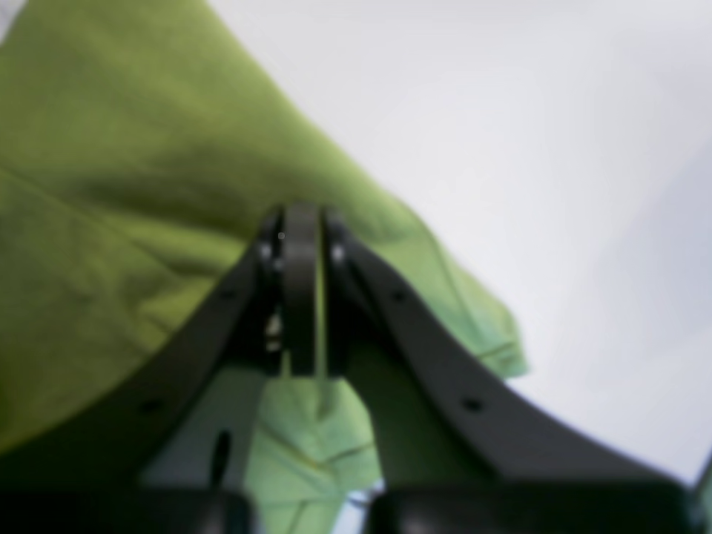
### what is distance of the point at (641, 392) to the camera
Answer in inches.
9.2in from the camera.

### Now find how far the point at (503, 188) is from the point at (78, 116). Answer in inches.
Best guess: 6.6in.

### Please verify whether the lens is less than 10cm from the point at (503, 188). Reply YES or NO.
NO

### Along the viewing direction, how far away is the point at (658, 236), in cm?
It's roughly 22.9cm from the lens.

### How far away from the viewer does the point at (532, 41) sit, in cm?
The depth is 18.7cm.

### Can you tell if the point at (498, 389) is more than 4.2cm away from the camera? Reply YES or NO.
YES

